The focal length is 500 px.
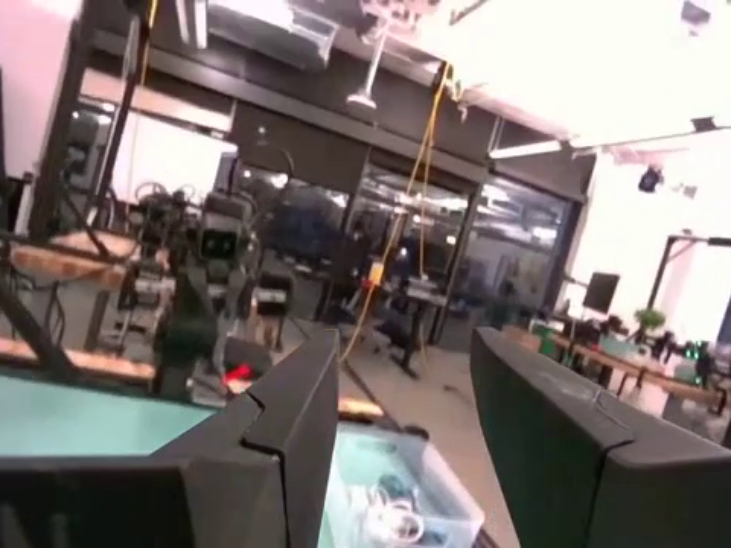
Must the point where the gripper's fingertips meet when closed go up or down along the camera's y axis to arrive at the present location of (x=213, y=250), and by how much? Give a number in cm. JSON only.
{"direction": "up", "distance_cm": 4.5}

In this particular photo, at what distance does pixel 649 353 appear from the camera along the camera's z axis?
3276 mm

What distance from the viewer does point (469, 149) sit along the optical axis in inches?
195.09

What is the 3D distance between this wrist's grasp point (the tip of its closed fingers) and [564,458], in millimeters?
44

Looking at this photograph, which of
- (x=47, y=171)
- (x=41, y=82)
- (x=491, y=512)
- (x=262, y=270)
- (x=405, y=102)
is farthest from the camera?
(x=405, y=102)

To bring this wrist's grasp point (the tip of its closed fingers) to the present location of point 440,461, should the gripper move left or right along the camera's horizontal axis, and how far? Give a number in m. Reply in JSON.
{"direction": "right", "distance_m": 0.081}

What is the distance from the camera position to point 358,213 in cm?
469.6

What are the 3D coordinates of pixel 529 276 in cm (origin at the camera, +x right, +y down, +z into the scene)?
(179.6, 2.3, 538.0)

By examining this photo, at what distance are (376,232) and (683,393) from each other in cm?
284.4

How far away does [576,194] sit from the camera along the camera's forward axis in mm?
5386

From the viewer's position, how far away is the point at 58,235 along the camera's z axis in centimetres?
178.2

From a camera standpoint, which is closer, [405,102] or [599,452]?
[599,452]

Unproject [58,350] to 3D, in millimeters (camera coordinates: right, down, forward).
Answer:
(-415, 104, 665)

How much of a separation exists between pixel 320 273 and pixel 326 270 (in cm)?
6.4

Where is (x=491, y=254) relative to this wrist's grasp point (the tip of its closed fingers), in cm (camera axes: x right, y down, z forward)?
(132.7, -22.2, 512.7)

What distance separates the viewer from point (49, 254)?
5.094ft

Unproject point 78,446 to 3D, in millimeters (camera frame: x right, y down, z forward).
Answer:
(-317, 191, 543)

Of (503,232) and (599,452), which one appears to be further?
(503,232)

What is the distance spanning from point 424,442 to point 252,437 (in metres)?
0.626

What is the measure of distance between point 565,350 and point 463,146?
2.291 m

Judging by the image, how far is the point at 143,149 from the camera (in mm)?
3602

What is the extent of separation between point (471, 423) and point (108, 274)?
9.040ft

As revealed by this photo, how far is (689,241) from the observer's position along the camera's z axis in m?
3.574

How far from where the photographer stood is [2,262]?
5.163 feet

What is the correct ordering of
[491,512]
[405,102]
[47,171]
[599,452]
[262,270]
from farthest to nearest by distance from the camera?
1. [405,102]
2. [491,512]
3. [47,171]
4. [262,270]
5. [599,452]

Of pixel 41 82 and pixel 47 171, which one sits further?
pixel 41 82

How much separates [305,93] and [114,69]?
1577 mm
